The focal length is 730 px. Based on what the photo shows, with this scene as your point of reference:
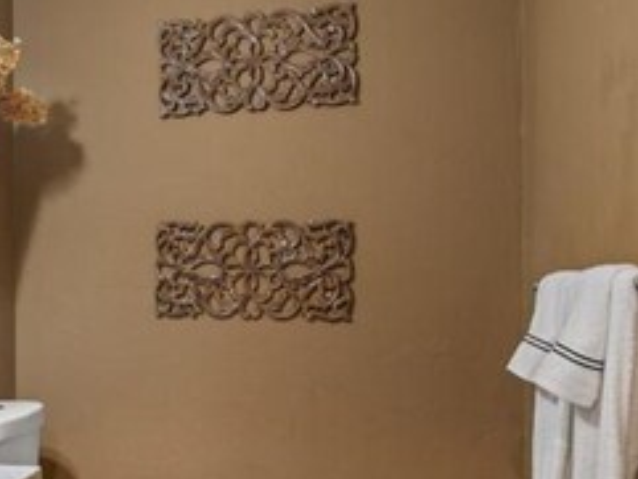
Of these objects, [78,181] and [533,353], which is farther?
[78,181]

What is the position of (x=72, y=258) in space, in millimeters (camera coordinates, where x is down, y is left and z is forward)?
(63, 836, 2343)

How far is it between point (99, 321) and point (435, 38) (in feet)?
4.53

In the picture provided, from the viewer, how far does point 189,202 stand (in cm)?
236

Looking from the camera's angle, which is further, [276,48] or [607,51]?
[276,48]

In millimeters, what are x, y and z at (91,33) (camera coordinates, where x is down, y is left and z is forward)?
(-689, 776, 2410)

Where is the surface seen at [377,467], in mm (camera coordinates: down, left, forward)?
(715, -165, 2288)

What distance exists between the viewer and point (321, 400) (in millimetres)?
2304

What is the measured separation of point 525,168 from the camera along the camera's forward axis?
2.34 metres

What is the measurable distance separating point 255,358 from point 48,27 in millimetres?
1314

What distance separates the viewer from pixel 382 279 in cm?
234

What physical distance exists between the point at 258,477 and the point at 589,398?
116 centimetres

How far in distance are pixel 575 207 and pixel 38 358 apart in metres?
1.66

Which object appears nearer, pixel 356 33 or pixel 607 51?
pixel 607 51

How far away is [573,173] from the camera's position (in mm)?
1939

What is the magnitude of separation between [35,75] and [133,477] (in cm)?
140

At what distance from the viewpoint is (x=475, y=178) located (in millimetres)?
2361

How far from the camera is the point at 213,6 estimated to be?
2410 mm

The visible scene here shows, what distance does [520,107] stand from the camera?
237 centimetres

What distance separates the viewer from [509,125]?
7.77 feet

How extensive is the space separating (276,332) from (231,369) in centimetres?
19
